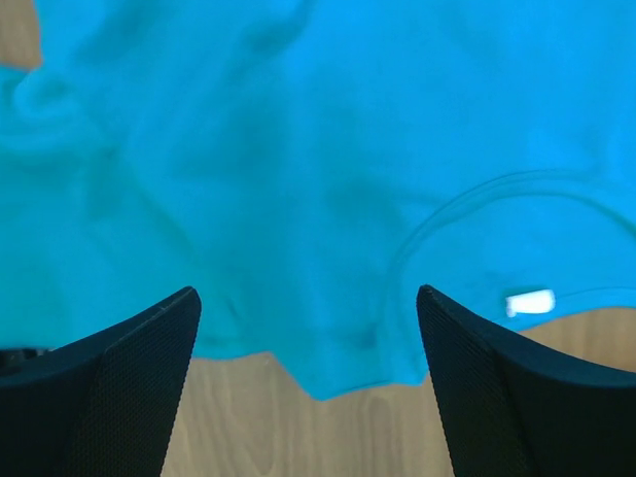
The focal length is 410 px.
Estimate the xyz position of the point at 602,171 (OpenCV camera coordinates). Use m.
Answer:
(0.159, -0.037, 0.222)

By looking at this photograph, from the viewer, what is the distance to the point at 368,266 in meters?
0.227

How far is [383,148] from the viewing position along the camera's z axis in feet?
0.699

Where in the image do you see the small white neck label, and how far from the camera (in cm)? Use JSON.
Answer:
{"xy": [530, 303], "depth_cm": 23.4}

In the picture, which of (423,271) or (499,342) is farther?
(423,271)

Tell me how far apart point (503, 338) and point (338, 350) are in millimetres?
153

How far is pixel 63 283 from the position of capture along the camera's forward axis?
222 millimetres

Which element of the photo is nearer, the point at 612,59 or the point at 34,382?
the point at 34,382

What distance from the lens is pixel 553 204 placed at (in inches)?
8.87

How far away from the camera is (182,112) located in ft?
0.658

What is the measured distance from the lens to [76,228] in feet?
0.703

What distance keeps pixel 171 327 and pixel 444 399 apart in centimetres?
8.5

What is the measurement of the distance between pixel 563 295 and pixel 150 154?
24.7cm

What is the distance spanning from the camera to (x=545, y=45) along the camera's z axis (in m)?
0.205

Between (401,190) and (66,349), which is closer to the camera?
(66,349)

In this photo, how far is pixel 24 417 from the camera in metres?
0.064

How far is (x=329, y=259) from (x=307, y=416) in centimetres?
10.6

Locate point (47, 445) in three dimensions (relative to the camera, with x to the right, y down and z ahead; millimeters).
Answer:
(-46, 36, 69)
